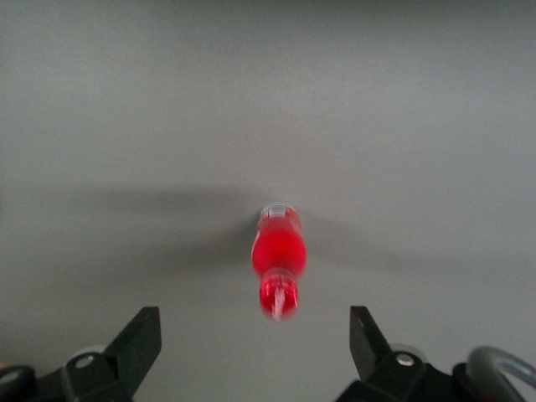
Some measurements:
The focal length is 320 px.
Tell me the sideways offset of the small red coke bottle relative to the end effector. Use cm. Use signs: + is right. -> 1.6
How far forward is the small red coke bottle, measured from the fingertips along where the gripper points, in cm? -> 10.3
